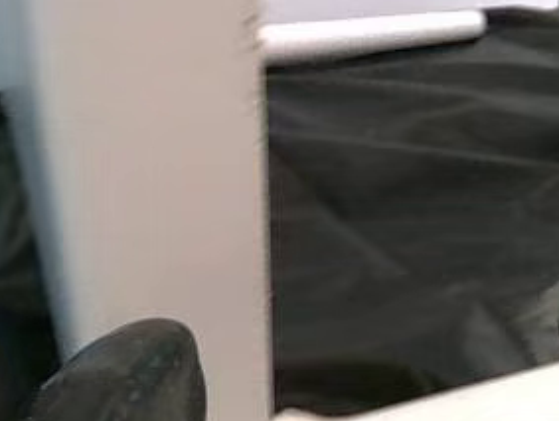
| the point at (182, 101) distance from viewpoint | 13.8 cm. |
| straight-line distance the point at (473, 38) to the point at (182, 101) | 60.0 cm. |
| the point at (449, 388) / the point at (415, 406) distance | 5.3 cm. |
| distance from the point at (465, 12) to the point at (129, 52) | 62.4 cm. |
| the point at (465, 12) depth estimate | 70.7 cm. |
